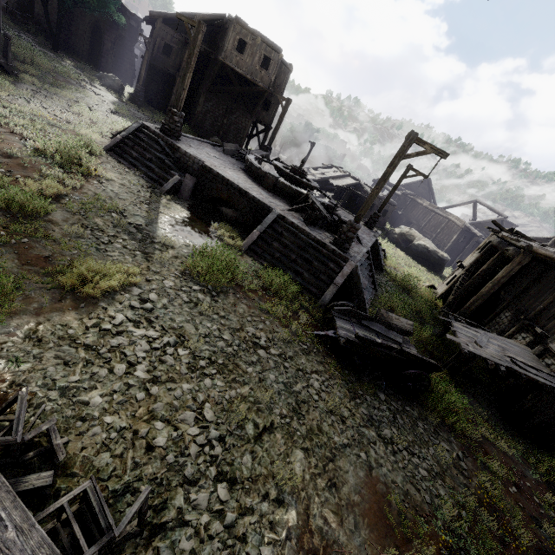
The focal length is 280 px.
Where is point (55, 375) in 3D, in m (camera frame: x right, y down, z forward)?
(-3.27, 1.45, 4.09)

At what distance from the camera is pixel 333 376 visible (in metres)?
7.08

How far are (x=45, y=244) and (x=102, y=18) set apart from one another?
3582cm

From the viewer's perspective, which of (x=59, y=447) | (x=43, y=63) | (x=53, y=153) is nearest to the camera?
(x=59, y=447)

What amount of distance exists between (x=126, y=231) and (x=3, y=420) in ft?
18.5

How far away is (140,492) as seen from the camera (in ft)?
11.4

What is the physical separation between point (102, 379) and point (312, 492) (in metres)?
3.79

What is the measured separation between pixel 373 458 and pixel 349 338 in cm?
264

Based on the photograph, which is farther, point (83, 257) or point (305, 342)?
point (305, 342)

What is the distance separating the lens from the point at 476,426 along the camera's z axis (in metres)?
8.35

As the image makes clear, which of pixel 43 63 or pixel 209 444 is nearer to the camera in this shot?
pixel 209 444

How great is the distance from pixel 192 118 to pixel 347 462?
29701mm

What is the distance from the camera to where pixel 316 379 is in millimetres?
6695

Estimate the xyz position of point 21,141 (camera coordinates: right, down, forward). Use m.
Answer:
(-8.69, -4.60, 9.41)

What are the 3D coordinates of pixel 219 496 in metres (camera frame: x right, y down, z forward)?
(-0.79, 3.01, 3.81)

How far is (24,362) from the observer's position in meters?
4.04

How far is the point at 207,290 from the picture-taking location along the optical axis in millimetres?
7562

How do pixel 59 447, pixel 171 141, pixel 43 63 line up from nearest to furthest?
1. pixel 59 447
2. pixel 171 141
3. pixel 43 63

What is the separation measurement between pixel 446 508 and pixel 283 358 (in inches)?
167

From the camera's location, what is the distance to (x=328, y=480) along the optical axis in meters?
4.76

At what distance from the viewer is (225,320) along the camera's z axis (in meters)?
6.88

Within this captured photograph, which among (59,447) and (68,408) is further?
(68,408)

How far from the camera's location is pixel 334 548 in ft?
13.0
